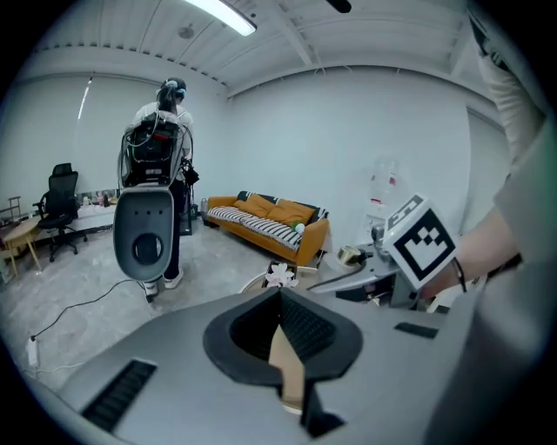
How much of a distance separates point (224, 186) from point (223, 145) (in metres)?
1.00

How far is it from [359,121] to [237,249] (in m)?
2.32

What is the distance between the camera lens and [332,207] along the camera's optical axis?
169.0cm

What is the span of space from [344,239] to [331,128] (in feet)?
5.03

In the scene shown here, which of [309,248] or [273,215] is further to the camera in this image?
[273,215]

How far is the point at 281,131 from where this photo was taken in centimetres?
187.4

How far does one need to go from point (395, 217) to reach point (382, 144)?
5.918ft

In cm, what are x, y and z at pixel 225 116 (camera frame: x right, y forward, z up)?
(-122.3, 245.3, 250.6)

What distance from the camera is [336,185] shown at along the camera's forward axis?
161.0 centimetres

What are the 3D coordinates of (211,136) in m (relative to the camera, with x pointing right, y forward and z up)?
(-1.473, 2.395, 1.914)

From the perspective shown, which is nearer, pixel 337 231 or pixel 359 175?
pixel 359 175

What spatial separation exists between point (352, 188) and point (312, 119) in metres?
1.16

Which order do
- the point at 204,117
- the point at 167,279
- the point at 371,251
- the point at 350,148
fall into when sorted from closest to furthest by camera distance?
the point at 371,251 → the point at 167,279 → the point at 350,148 → the point at 204,117

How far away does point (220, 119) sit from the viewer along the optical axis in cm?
240.2

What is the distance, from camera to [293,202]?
1811 mm

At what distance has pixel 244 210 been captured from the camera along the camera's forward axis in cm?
199.9

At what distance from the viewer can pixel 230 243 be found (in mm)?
1773

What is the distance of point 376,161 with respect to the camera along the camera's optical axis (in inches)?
43.84

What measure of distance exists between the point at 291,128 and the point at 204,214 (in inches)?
78.77

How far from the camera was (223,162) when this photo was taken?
2.73m

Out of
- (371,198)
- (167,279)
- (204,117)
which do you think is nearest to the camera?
(167,279)

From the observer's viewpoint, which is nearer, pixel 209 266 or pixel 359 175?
pixel 209 266

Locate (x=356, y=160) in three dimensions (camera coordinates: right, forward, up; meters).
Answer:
(0.979, 1.416, 0.786)
